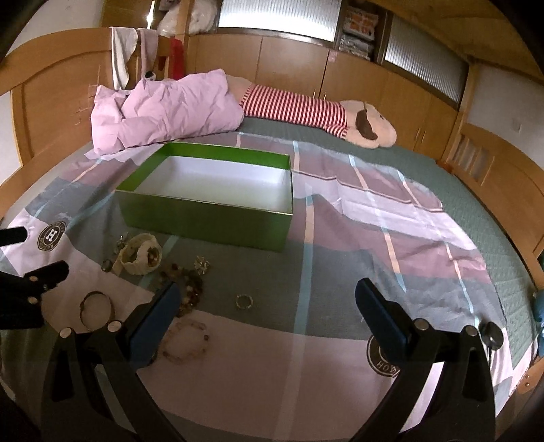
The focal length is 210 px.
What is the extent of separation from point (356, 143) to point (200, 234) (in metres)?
0.821

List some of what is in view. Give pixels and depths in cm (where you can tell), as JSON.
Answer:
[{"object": "dark bead bracelet", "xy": [190, 289]}, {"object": "small ring", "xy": [243, 301]}, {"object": "striped sheet", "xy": [340, 238], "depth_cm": 34.7}]

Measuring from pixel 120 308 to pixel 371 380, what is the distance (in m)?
0.316

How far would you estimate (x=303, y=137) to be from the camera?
31.08 inches

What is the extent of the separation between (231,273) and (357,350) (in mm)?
194

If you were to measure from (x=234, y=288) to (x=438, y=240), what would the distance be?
49.3 cm

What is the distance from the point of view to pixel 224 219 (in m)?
0.275

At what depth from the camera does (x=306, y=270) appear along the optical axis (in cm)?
29.4

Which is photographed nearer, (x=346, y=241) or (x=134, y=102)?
(x=346, y=241)

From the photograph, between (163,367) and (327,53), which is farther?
(327,53)

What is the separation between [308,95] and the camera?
1.043 metres

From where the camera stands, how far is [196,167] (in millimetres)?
438

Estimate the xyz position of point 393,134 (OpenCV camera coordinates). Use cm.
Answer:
(65.6, -46.1, 89.1)

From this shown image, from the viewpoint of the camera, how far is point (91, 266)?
0.733 feet

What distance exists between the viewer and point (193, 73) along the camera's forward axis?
0.973m

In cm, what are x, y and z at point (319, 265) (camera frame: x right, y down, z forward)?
(7.6, 6.6, 30.4)

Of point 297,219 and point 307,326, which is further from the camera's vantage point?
point 297,219

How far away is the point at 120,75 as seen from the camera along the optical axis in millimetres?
495
